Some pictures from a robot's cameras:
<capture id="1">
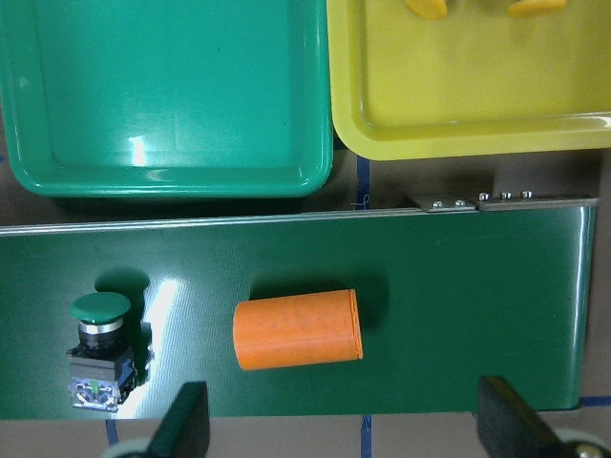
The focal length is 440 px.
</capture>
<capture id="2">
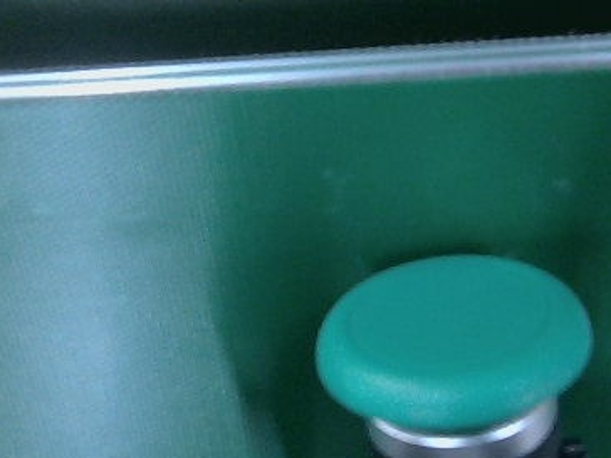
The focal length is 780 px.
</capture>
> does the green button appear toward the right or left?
Right
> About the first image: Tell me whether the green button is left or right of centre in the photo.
Left
